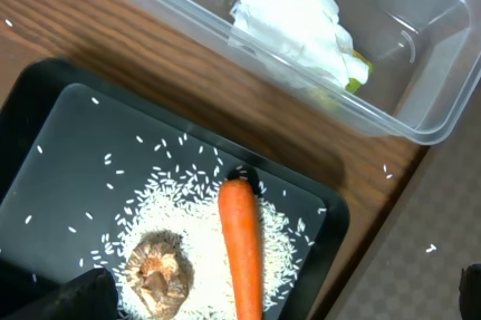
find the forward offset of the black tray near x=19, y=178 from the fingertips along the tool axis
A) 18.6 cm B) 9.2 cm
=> A) 18.6 cm
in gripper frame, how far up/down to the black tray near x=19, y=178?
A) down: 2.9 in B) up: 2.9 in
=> A) down: 2.9 in
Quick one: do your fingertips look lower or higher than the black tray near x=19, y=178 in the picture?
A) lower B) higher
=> A) lower
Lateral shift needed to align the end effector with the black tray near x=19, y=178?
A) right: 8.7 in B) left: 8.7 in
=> B) left: 8.7 in
